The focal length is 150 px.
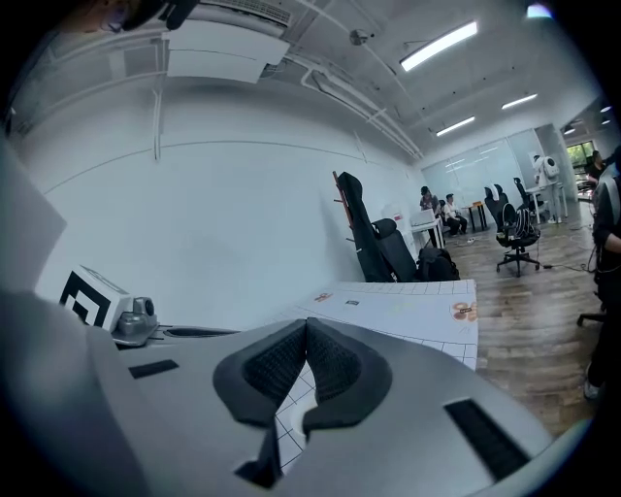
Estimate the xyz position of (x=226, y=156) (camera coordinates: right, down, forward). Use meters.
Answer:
(-0.631, -0.662, 0.931)

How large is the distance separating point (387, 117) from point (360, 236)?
231.6 cm

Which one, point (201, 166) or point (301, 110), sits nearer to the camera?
point (201, 166)

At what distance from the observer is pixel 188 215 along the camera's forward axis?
75.0cm

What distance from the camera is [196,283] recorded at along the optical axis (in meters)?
0.722

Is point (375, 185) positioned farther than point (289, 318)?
Yes

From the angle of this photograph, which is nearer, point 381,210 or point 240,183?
point 240,183

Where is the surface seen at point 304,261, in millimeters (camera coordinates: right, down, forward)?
(-42, 146, 1164)

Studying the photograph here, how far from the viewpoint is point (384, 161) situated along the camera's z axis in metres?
2.609

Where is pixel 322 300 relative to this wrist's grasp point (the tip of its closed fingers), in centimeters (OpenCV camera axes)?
(9.7, 33.4, 84.4)

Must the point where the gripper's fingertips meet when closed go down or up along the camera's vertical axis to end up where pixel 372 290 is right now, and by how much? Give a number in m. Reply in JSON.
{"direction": "down", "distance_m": 0.242}

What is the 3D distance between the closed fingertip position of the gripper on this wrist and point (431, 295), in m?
0.753

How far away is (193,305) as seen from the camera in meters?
0.688

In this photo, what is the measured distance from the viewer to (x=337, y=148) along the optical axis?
1.729 m

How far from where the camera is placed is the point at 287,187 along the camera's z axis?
1.194 meters

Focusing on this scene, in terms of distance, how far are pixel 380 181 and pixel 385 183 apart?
0.172m

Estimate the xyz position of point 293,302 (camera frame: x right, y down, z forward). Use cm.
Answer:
(-11.9, 44.2, 104.6)

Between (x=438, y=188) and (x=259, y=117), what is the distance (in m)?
5.248

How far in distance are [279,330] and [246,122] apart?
5.324ft

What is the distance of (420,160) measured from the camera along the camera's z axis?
3677 millimetres

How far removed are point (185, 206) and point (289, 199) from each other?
2.520 feet

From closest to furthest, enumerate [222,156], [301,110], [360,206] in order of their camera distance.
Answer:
[222,156] → [360,206] → [301,110]

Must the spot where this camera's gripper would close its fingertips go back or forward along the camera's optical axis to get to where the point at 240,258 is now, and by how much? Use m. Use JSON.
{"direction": "forward", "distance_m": 0.789}

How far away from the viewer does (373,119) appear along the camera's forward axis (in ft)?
6.064

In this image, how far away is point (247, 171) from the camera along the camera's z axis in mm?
1017

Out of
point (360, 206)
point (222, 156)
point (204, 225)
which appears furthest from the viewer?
point (360, 206)

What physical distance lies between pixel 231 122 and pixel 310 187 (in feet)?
3.125
